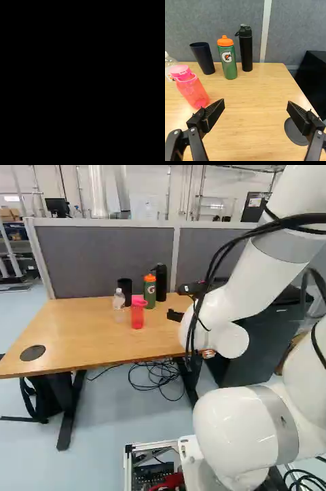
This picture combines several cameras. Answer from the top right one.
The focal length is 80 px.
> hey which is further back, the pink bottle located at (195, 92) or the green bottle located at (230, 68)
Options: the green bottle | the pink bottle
the green bottle
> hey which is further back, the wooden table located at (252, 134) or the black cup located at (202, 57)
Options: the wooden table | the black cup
the black cup
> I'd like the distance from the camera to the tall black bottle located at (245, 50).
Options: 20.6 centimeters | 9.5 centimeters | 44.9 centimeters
44.9 centimeters
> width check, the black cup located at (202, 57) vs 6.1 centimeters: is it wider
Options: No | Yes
Yes
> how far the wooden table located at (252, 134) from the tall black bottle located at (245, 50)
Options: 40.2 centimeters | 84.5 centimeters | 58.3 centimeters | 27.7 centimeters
40.2 centimeters
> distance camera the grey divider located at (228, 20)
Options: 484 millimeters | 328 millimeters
484 millimeters
